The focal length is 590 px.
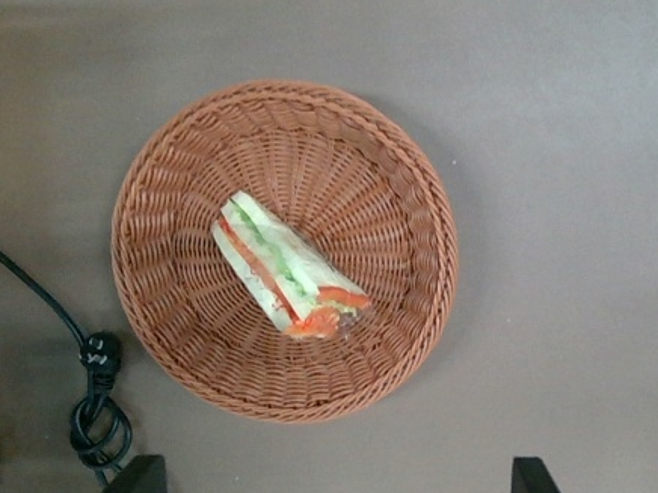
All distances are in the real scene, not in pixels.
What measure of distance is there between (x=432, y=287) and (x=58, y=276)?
14.07 inches

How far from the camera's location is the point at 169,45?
53.3 cm

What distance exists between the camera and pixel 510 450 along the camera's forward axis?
0.560 metres

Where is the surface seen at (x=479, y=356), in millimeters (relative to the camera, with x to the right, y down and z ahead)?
(144, 106, 547)

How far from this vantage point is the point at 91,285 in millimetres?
582

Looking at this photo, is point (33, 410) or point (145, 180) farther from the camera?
point (33, 410)

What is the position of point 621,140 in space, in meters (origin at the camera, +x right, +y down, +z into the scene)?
(0.257, -0.094, 0.497)

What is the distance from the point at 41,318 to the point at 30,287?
3.3 cm

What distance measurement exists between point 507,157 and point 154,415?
0.426 m

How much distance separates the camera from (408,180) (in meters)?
0.487

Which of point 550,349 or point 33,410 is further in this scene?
point 33,410

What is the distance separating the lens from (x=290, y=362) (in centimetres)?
55.7

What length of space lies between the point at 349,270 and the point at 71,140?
27.8 cm

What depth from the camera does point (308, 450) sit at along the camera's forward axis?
1.921ft

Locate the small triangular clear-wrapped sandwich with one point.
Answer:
(289, 275)

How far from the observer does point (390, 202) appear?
1.702 feet

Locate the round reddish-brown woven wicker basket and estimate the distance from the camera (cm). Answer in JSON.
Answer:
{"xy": [171, 148], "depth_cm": 50.3}

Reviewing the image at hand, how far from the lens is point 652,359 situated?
52.7cm

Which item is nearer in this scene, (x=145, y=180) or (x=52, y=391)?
(x=145, y=180)
